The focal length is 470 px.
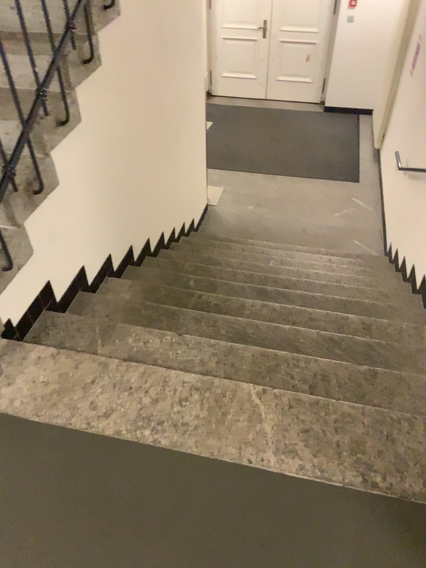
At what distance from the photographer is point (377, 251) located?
451 cm

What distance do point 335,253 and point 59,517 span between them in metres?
3.42

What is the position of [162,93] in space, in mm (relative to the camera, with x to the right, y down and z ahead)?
(-353, -1302, 3309)

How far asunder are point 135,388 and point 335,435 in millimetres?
688

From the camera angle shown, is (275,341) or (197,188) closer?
(275,341)

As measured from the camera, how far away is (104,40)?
7.51ft

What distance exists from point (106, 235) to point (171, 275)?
53 centimetres

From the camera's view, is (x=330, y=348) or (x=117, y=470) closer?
(x=117, y=470)

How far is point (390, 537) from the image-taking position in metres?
1.28

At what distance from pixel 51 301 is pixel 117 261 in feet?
2.75

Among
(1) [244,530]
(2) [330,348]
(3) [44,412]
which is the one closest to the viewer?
(1) [244,530]

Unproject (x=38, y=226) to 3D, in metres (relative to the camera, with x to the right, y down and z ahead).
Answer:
(-0.75, -0.22, 2.01)

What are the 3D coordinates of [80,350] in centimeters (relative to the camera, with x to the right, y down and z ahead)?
(-53, 29, 188)

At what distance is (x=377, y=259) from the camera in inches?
168

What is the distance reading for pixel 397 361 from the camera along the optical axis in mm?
2080

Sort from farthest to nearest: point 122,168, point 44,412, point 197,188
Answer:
point 197,188, point 122,168, point 44,412

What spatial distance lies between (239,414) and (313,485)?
32cm

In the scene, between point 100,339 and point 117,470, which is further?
point 100,339

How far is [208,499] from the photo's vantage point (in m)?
1.36

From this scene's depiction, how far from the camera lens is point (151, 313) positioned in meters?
2.37

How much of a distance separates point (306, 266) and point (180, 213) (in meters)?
1.30

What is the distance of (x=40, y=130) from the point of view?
75.3 inches

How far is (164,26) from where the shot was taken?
3.10m
